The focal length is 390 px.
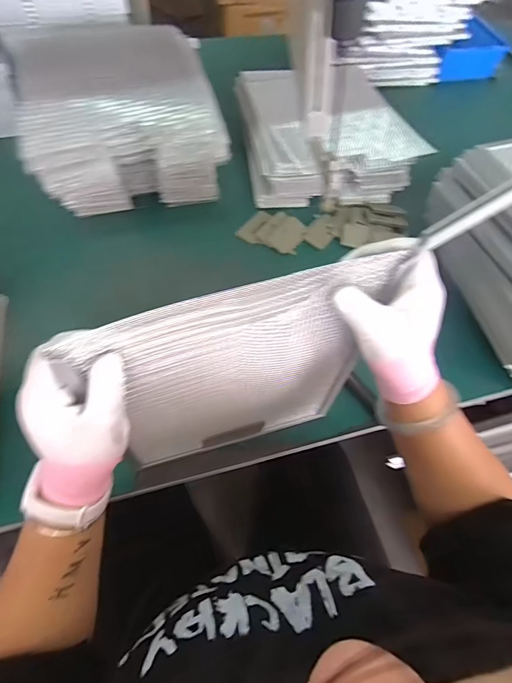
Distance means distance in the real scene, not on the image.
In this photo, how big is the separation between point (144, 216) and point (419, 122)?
1.048 m

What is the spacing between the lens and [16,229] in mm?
922

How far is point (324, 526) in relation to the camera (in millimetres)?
660

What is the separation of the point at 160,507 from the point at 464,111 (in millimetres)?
1400

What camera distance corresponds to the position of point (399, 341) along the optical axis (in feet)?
1.091

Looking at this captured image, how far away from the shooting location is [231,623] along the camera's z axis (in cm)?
30.2

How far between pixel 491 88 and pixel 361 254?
1226 mm

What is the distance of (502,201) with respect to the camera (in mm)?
279

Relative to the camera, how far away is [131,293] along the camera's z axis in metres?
0.739

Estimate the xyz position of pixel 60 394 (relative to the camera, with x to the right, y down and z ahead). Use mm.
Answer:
(-133, 36, 266)

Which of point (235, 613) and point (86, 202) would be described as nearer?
point (235, 613)

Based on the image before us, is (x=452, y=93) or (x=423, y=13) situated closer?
(x=423, y=13)

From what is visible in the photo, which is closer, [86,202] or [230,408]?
[230,408]

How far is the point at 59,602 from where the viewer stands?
323mm

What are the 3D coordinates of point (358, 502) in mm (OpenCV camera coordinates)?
(190, 299, 739)

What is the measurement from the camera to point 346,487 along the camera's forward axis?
2.440 feet

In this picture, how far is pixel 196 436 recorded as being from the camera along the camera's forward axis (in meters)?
0.507

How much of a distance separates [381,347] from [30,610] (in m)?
0.356

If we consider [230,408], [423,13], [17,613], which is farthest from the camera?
[423,13]

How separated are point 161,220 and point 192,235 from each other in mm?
68

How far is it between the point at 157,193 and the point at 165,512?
23.72 inches

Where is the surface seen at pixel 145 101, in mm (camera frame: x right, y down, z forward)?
(-167, -363, 586)

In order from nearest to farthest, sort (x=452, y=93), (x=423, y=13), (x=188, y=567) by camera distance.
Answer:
(x=188, y=567) → (x=423, y=13) → (x=452, y=93)
